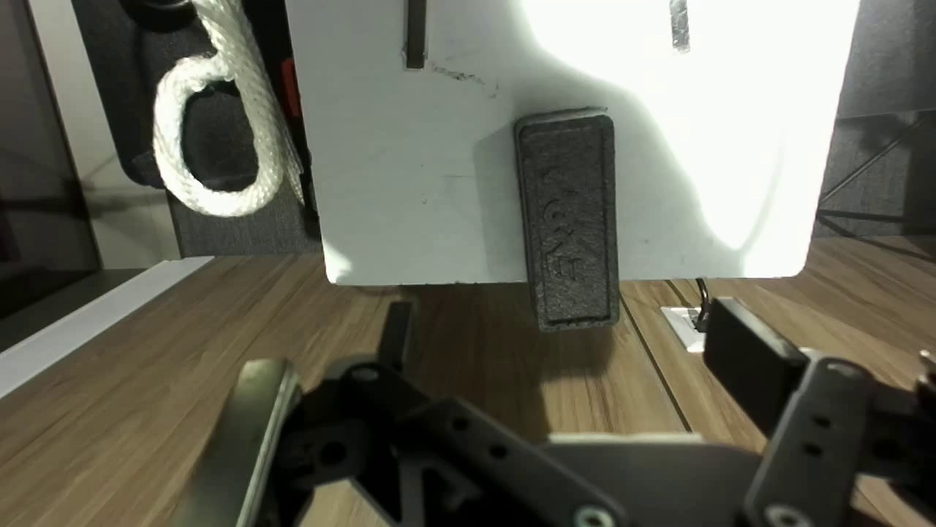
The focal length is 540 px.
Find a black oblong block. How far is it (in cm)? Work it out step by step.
Location: (567, 219)
Edges: (562, 111), (577, 327)
Apparent span = √((577 - 562)² + (327 - 111)²) = 217 px
Real span ≈ 12.9 cm
Depth = focal length × real span / apparent span = 540 × 12.9 / 217 = 32.1 cm
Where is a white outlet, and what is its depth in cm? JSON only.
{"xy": [684, 326], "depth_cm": 85.3}
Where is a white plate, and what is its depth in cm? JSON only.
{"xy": [409, 182], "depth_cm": 32.6}
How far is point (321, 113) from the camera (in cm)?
31.7
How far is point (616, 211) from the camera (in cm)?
30.5
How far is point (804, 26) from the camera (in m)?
0.276
